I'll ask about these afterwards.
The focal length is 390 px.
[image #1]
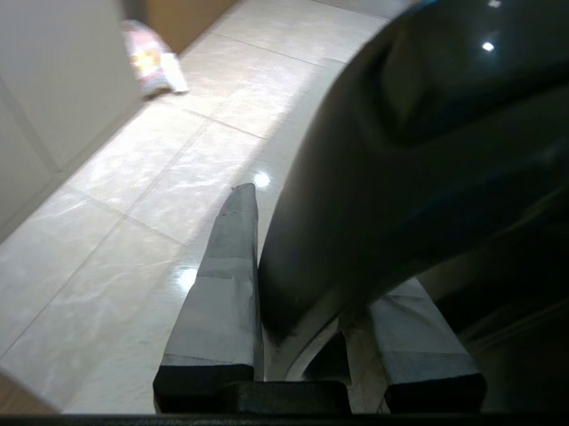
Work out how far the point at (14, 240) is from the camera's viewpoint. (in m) 1.28 m.
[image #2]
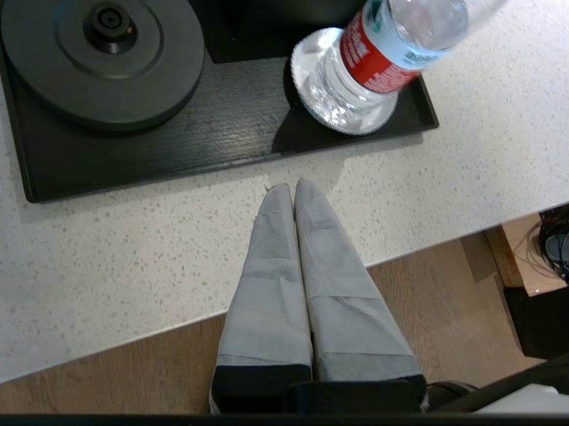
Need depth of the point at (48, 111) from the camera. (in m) 0.27 m.
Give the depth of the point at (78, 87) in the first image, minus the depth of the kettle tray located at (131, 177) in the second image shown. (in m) 1.06 m.
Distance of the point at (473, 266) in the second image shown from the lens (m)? 1.43 m.
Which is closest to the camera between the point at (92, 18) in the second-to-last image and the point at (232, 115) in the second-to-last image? The point at (92, 18) in the second-to-last image.
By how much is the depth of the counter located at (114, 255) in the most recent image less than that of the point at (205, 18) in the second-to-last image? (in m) 1.82 m.
